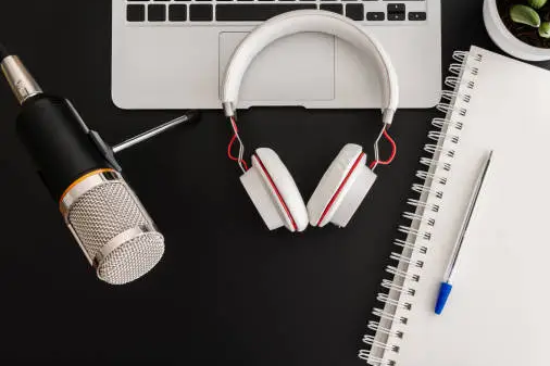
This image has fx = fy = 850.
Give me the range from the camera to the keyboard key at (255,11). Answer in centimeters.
77.7 cm or so.
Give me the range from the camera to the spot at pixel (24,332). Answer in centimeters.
76.9 cm or so.
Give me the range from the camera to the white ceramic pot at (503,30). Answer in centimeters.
73.5 cm or so.
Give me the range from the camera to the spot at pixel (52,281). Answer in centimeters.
77.2 cm or so.
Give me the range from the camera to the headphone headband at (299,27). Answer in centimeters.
75.0 cm or so.
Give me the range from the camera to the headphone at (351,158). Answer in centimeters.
73.5 cm or so.
